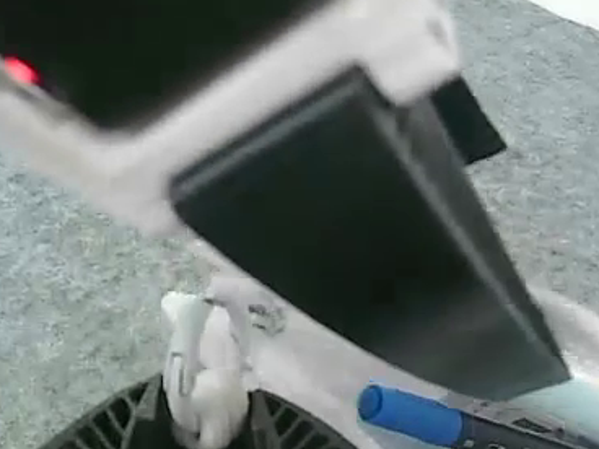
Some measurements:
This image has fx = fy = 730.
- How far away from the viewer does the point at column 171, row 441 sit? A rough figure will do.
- About 0.12 metres from the camera.
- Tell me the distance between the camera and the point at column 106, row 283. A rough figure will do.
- I'd say 0.31 metres.
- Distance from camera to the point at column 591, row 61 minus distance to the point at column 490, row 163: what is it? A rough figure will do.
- Around 0.08 metres deeper.
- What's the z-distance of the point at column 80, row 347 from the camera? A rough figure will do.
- Around 0.29 metres.
